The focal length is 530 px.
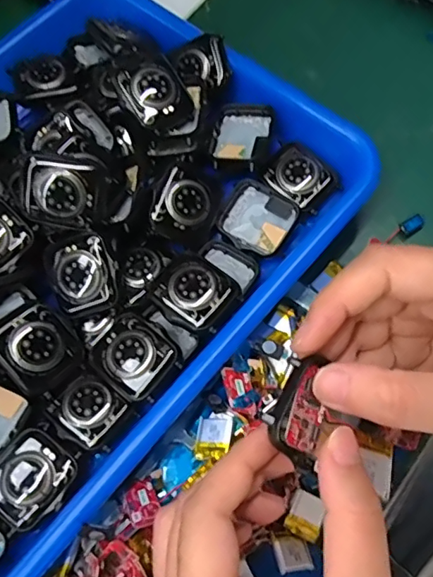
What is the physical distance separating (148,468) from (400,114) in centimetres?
28.1

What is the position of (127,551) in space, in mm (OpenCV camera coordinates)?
(-39, 118, 235)

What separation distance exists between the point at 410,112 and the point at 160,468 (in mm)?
281

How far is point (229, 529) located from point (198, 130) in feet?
0.720

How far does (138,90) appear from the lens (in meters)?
0.299

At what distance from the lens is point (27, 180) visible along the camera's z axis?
0.274m

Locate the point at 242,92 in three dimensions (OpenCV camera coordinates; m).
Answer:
(0.016, -0.118, 0.323)

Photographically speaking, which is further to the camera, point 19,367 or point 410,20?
point 410,20

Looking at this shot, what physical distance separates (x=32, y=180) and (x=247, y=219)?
0.379ft

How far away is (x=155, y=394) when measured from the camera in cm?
26.1

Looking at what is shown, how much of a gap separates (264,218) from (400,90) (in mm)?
153

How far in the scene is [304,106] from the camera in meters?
0.309

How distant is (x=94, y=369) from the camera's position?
27.2 cm

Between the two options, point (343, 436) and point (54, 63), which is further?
point (54, 63)

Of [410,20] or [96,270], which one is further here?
[410,20]

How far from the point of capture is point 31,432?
10.33 inches

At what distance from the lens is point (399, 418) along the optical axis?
0.169 metres

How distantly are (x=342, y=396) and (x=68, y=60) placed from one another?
282 millimetres

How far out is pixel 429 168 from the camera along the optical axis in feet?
1.118

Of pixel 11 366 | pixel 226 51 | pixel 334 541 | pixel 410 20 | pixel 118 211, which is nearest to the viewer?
pixel 334 541

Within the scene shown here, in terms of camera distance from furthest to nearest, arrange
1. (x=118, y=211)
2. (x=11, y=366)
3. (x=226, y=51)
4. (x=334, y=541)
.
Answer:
1. (x=226, y=51)
2. (x=118, y=211)
3. (x=11, y=366)
4. (x=334, y=541)

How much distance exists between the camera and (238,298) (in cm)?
27.1

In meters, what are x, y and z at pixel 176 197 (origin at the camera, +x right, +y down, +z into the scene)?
(-0.021, -0.049, 0.287)
